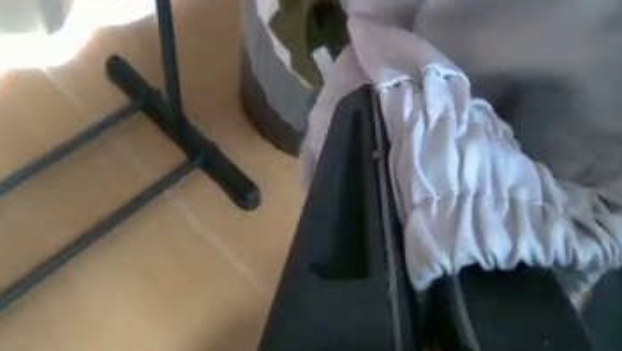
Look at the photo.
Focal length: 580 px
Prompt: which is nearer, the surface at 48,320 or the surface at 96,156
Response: the surface at 48,320

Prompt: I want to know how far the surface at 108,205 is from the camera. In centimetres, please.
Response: Roughly 91.1 cm.

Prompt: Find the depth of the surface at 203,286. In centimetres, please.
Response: Roughly 87.2 cm.

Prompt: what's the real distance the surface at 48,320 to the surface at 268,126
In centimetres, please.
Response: Straight line: 41.9 cm.

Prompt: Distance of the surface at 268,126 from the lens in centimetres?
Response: Somewhere near 94.8 cm.

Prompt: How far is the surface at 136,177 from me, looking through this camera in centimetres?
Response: 94.1 cm or so.

